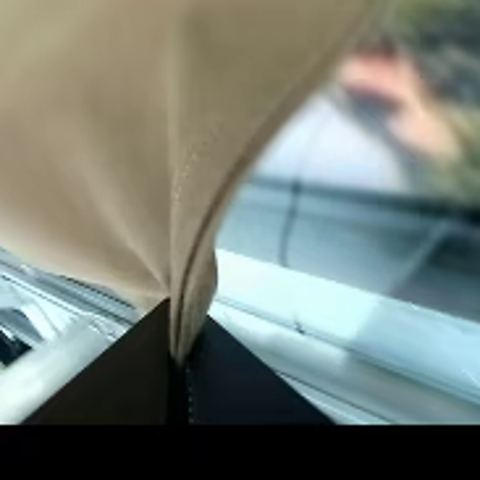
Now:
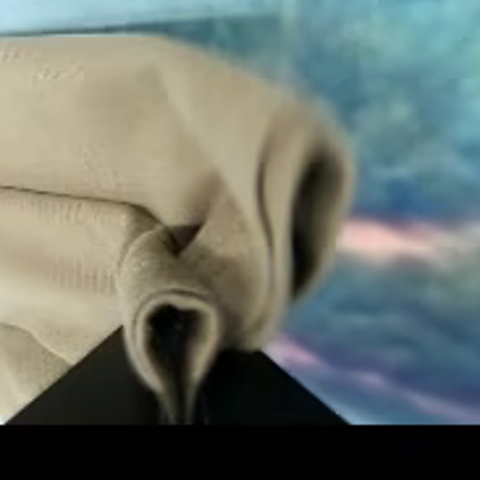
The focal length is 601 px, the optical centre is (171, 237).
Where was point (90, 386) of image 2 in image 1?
on the gripper
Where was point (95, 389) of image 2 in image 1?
on the gripper
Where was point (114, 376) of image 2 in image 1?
on the gripper
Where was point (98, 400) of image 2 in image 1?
on the gripper
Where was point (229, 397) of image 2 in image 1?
on the gripper
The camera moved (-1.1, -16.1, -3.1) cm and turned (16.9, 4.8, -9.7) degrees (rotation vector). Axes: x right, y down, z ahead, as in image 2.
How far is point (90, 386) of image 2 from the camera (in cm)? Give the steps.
Match in image 1: it moves with the camera, so can't triangulate
Depth by eye ≈ 13.4 cm
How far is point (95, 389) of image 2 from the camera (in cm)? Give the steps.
Match in image 1: it moves with the camera, so can't triangulate
Depth by eye ≈ 13.3 cm
